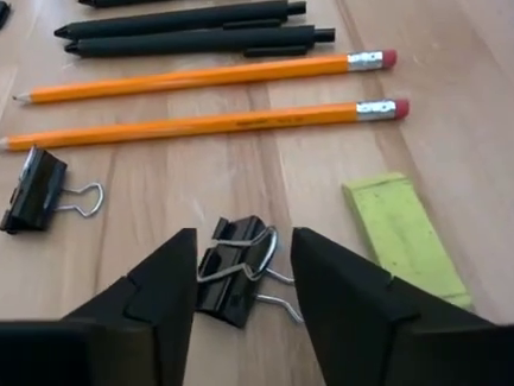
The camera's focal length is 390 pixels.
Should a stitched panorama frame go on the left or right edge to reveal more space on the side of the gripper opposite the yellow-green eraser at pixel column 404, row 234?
left
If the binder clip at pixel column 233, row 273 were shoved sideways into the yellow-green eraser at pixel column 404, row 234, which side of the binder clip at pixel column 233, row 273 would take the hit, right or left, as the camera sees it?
right
